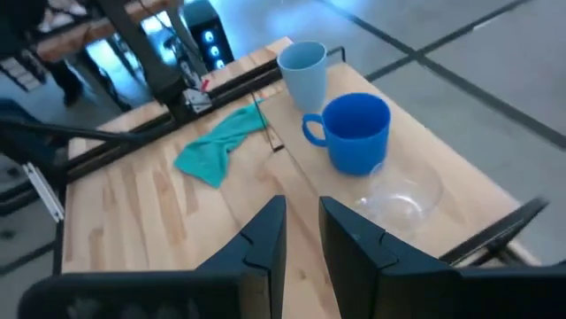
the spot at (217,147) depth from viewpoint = 0.703 m
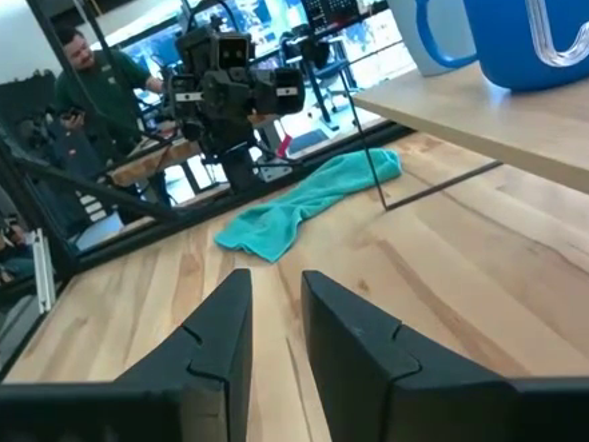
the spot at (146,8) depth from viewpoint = 3.913 m
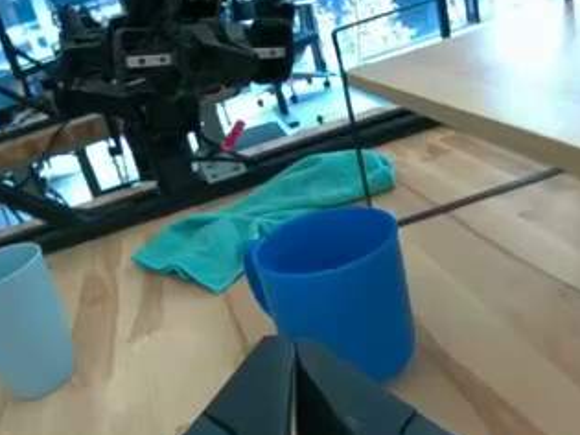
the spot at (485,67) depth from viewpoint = 0.386 m
